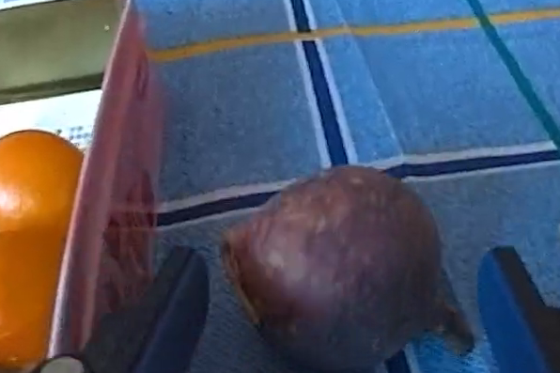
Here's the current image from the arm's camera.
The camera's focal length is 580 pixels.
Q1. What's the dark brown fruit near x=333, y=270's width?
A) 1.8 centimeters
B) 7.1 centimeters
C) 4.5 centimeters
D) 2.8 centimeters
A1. C

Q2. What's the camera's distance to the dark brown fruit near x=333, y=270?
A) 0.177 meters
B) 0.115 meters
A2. B

